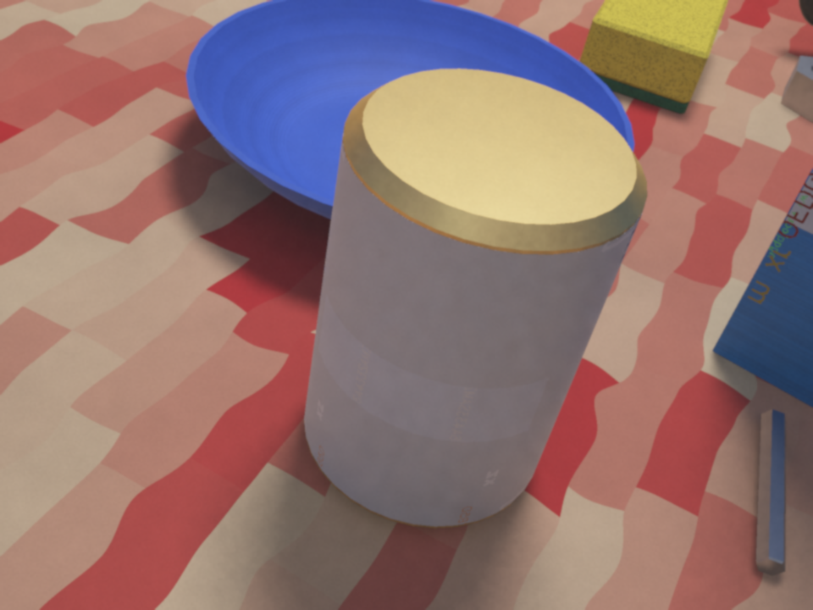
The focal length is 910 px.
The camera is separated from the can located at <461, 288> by 19.9 centimeters.
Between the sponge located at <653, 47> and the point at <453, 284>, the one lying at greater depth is the sponge located at <653, 47>.
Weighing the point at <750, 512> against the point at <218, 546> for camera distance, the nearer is the point at <218, 546>.
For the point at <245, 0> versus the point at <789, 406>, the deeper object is the point at <245, 0>.
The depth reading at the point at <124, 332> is 30.0 centimeters.
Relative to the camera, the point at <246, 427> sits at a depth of 27.9 centimeters.
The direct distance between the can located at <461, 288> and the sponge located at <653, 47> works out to 31.5 centimeters.
